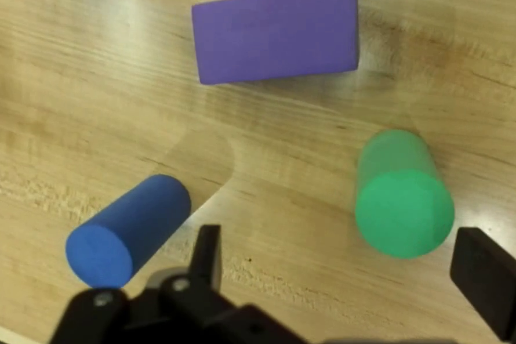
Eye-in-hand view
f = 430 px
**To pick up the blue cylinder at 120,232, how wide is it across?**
4 cm

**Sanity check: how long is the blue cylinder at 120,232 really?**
8 cm

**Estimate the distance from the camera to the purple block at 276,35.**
19 cm

